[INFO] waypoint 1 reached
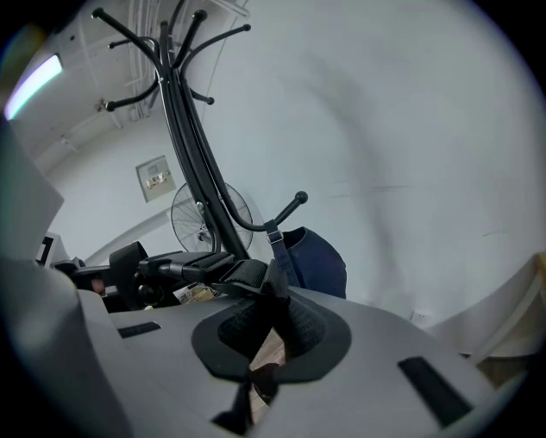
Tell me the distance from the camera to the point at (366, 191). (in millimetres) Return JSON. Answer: {"value_mm": 391}
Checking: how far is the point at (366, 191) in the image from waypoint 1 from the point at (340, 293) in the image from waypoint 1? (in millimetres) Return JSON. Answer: {"value_mm": 371}
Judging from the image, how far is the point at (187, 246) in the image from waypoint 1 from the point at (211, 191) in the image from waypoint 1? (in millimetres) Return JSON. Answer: {"value_mm": 1335}
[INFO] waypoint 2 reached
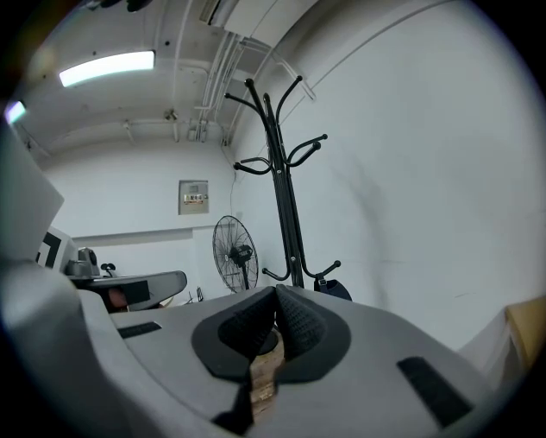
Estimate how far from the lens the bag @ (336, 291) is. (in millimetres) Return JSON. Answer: {"value_mm": 335}
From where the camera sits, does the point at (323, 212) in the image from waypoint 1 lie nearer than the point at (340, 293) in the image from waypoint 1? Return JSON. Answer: {"value": false}
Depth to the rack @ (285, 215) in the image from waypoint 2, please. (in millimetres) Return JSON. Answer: {"value_mm": 388}
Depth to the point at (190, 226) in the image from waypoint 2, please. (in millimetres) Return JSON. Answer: {"value_mm": 1938}
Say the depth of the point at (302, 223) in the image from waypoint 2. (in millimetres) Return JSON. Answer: {"value_mm": 971}
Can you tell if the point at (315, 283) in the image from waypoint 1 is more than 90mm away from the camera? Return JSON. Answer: {"value": true}
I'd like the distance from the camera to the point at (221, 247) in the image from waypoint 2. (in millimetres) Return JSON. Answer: {"value_mm": 1357}
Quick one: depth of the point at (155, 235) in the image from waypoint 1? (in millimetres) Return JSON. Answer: {"value_mm": 1583}
